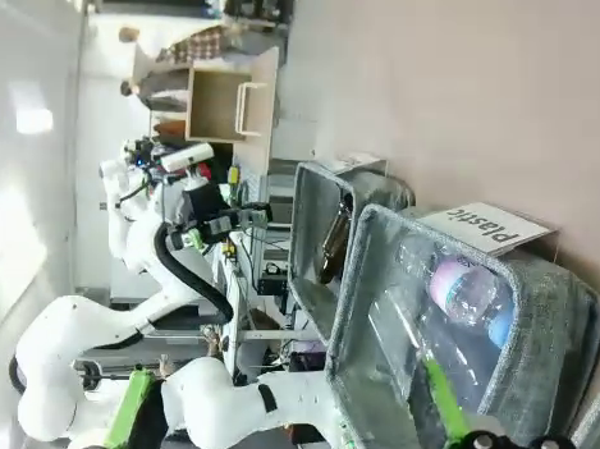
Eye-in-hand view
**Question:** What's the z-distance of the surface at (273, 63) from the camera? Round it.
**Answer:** 2.11 meters

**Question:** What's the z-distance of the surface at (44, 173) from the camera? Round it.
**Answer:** 3.92 meters

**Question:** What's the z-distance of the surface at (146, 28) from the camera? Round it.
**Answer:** 4.82 meters

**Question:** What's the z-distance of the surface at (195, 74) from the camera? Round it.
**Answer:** 2.43 meters

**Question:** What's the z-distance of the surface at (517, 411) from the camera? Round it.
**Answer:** 0.27 meters

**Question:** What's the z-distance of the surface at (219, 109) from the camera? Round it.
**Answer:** 2.45 meters

